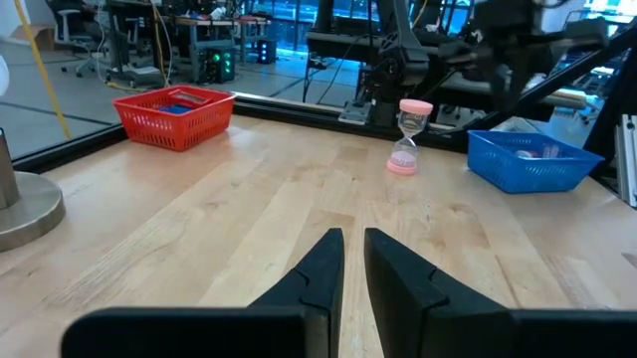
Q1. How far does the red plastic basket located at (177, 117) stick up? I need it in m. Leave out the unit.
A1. 0.055

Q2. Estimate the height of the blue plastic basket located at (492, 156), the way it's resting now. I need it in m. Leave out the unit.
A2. 0.055

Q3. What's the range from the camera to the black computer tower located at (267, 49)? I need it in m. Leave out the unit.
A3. 4.854

